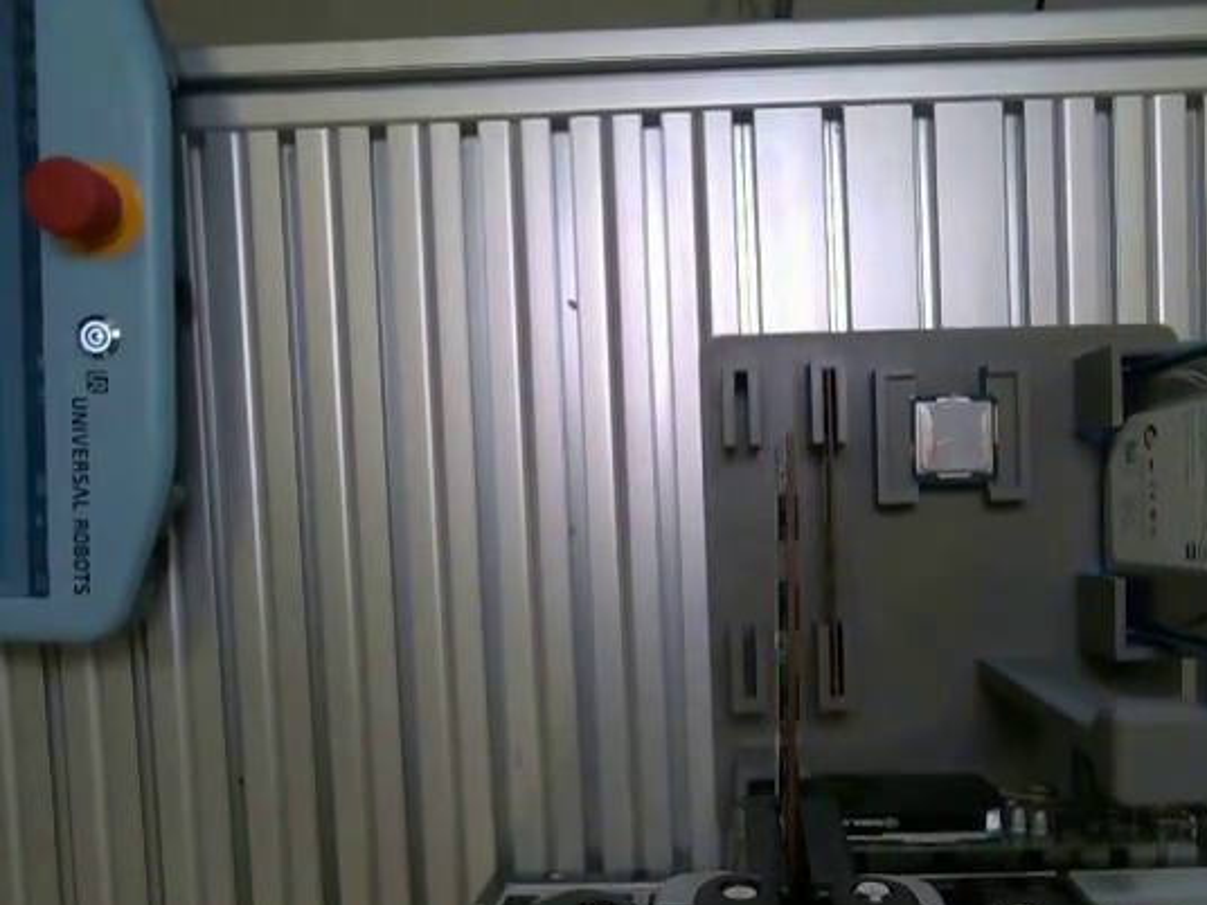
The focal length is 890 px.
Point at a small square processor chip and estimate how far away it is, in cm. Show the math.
Location: (951, 440)
Edge pixels: (954, 395), (954, 480)
Span in pixels = 480 - 395 = 85 px
Actual span: about 3.6 cm
Distance = focal length * actual span / span in pixels = 890 * 3.6 / 85 = 37.7 cm
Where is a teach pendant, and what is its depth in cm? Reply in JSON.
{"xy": [79, 338], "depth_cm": 35.1}
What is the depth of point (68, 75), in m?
0.344
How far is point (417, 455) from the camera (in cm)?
39.0
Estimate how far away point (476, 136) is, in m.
0.389
